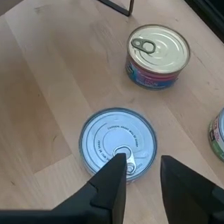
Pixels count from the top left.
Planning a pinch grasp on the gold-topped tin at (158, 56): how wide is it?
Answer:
8.0 centimetres.
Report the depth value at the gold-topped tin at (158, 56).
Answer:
29.4 centimetres.
